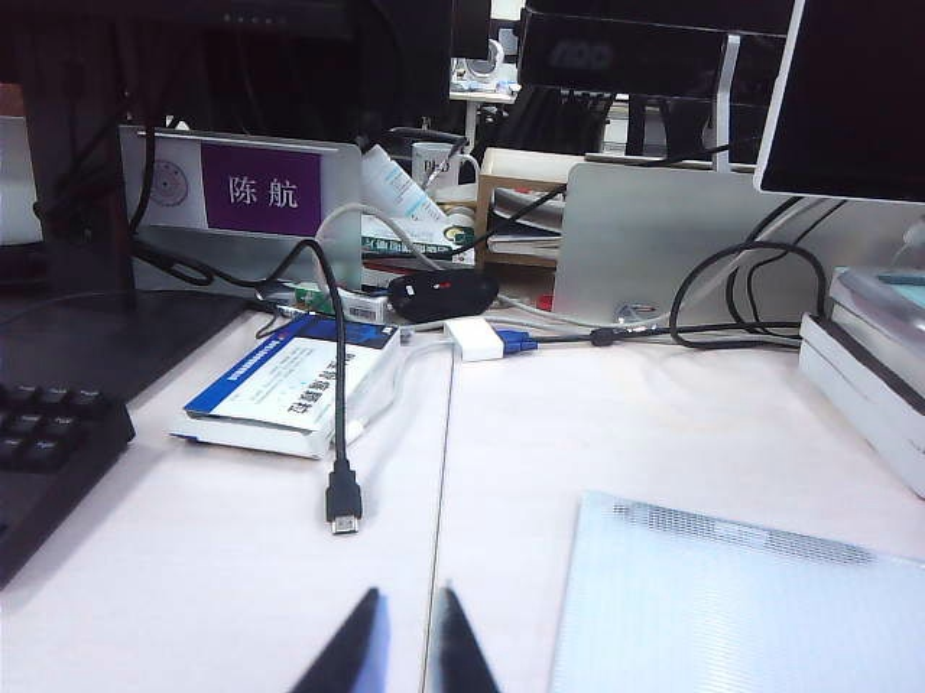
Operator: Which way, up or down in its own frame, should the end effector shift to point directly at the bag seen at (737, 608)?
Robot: down
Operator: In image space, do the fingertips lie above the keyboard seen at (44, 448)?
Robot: no
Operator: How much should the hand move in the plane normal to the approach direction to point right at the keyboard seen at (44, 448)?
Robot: 22.6 cm left, 14.2 cm down
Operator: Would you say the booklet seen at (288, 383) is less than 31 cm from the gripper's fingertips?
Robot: no
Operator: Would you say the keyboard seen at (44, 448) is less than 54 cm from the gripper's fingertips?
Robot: yes
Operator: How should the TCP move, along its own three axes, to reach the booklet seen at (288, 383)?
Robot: 12.8 cm left, 17.1 cm down, 33.4 cm forward
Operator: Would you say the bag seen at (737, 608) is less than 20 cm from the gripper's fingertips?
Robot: no
